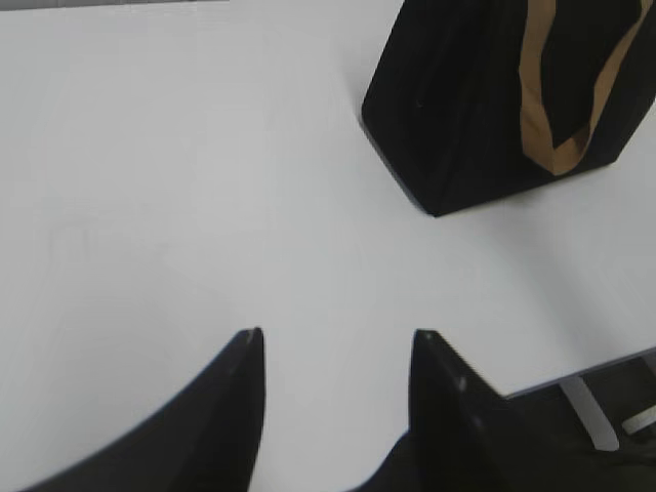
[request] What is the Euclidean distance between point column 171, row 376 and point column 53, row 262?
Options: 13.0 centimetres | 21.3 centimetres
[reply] 13.0 centimetres
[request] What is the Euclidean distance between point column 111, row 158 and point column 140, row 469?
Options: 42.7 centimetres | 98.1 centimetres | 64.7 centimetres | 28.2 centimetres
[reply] 42.7 centimetres
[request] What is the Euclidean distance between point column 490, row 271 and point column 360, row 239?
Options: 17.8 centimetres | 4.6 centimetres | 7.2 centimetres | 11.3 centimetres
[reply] 11.3 centimetres
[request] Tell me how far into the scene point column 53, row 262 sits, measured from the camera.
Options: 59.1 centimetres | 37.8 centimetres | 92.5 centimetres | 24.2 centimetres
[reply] 37.8 centimetres
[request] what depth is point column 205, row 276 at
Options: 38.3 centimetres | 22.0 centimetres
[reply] 38.3 centimetres
